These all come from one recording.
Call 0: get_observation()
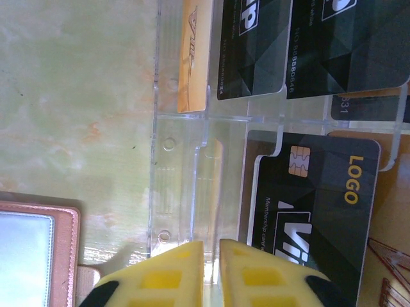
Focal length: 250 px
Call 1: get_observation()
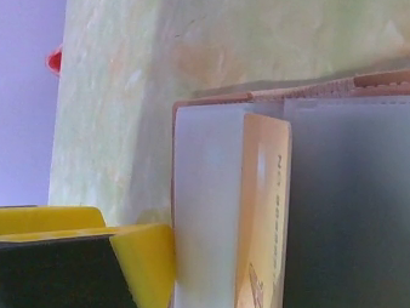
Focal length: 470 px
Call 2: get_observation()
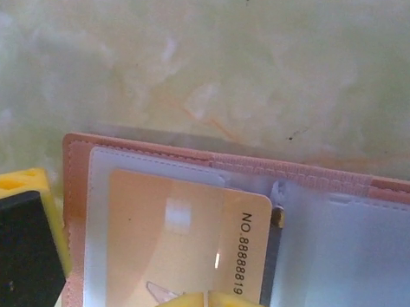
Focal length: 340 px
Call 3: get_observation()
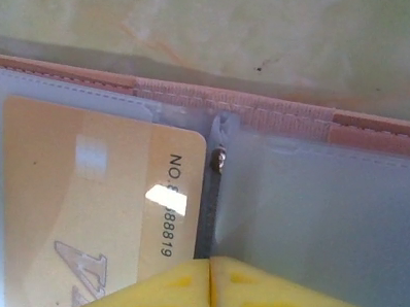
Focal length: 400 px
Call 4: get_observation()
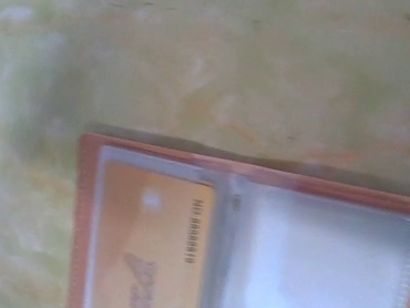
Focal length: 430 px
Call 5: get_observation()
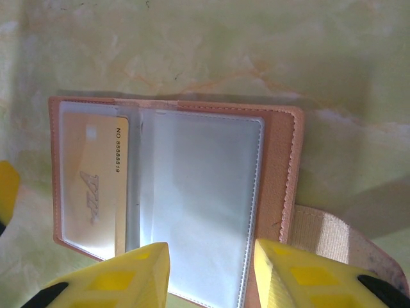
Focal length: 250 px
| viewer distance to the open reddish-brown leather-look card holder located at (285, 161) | 10.8 centimeters. |
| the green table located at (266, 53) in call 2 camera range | 9.9 centimeters. |
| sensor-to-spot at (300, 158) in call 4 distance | 15.0 centimeters. |
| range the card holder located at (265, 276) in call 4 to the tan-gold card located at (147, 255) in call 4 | 5.1 centimeters. |
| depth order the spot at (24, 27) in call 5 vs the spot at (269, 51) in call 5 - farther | The spot at (24, 27) in call 5. |
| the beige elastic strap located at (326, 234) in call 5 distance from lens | 10.5 centimeters. |
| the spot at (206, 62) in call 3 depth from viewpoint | 9.0 centimeters. |
